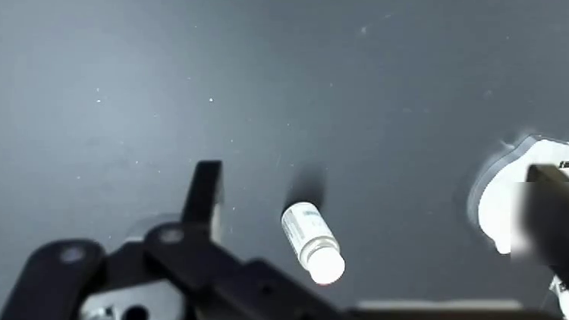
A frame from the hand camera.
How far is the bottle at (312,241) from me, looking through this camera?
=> Approximately 65.6 centimeters.
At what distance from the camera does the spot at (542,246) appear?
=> Approximately 15.1 centimeters.
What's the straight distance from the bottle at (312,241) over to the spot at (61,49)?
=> Approximately 34.6 centimeters.
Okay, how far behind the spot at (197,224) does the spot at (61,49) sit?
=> Approximately 43.1 centimeters.
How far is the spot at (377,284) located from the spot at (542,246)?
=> Approximately 71.7 centimeters.
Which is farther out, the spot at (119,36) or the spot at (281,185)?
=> The spot at (281,185).
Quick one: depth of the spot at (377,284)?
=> Approximately 84.6 centimeters.
